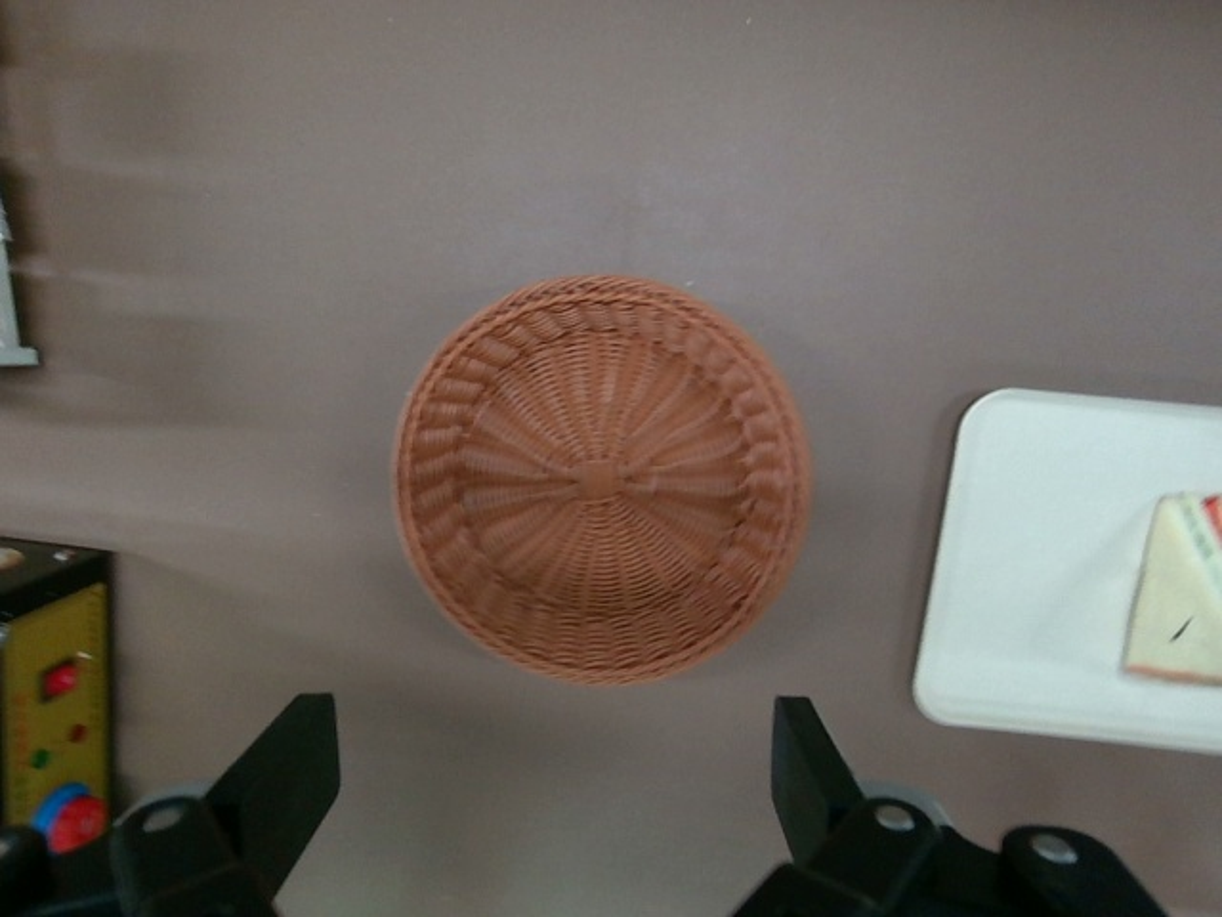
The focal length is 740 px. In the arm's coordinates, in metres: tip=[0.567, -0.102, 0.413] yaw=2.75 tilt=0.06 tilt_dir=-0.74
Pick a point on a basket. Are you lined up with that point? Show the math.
Basket: pixel (602, 478)
Where the gripper would land: (629, 461)
Offset right in the picture ≈ -0.021 m
Offset up in the picture ≈ -0.013 m
Picture right, in the arm's axes = (cos(yaw), sin(yaw)) = (cos(2.75), sin(2.75)) = (-0.924, 0.382)
Picture up, in the arm's axes = (-sin(yaw), cos(yaw)) = (-0.382, -0.924)
Move = offset right * picture right + offset up * picture up = -0.021 * (-0.924, 0.382) + (-0.013) * (-0.382, -0.924) = (0.024, 0.004) m
New position = tip + move = (0.567, -0.102) + (0.024, 0.004) = (0.591, -0.098) m
Distance to move = sqrt(0.024^2 + 0.004^2) = 0.024 m
Lined up (within 0.02 m)? 0.024 >= 0.02, so no
